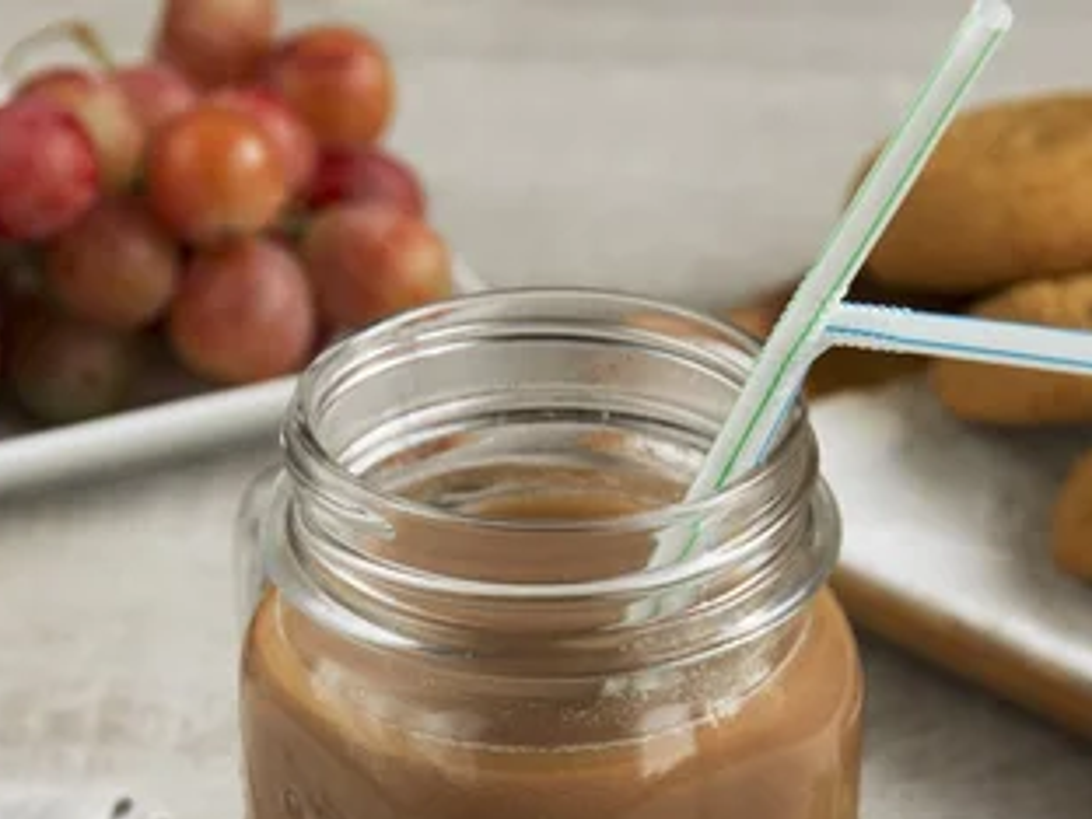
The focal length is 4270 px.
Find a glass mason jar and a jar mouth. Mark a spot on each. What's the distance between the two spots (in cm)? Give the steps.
Glass mason jar: at (547, 817), depth ≈ 52.8 cm
Jar mouth: at (540, 484), depth ≈ 56.9 cm
Difference across the image ≈ 4.3 cm
Depth difference = 56.9 - 52.8 = 4.1 cm
Straight-line distance = sqrt(difference across the image^2 + depth difference^2) = sqrt(4.3^2 + 4.1^2) = 5.9 cm
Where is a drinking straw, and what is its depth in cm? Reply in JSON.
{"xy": [1013, 344], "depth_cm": 51.4}
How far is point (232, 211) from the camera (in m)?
0.766
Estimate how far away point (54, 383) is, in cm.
77.8
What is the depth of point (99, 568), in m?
0.757
